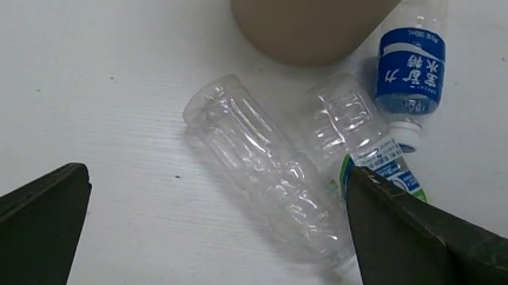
if the hand moves 0.1m straight ahead, does it still fall short of the blue-labelled bottle near column 411, row 45
True or false?
Answer: True
Is the blue-labelled bottle near column 411, row 45 leftward or rightward of the gripper? Tell me briefly.
Answer: To reach the blue-labelled bottle near column 411, row 45, the hand has to go right.
